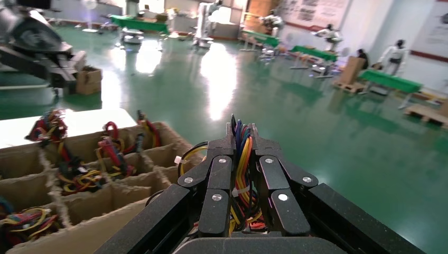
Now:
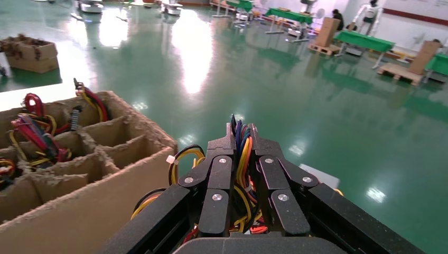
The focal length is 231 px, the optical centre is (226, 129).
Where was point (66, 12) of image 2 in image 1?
[111, 42]
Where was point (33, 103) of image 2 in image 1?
[110, 128]
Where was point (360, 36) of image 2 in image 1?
[386, 76]
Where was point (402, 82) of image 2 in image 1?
[431, 125]
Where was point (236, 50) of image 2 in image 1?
[260, 82]
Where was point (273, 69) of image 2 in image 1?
[296, 103]
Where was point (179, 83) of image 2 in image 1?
[205, 111]
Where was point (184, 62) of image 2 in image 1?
[211, 91]
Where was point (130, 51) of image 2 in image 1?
[162, 79]
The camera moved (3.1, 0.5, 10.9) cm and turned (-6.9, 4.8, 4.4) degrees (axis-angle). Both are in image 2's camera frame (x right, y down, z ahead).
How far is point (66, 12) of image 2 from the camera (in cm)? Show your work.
In image 1: (111, 42)
Lens distortion: small
Without the rotation = (111, 42) rotated by (6.9, -4.8, -4.4) degrees = (70, 14)
Parallax in x = 70 - 66 = 4 px, too small to triangulate
Depth by eye ≈ 474.7 cm
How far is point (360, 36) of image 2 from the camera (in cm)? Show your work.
In image 1: (386, 76)
Lens distortion: small
Without the rotation = (386, 76) rotated by (6.9, -4.8, -4.4) degrees = (359, 38)
Parallax in y = 38 - 36 = 2 px, too small to triangulate
Depth by eye ≈ 561.5 cm
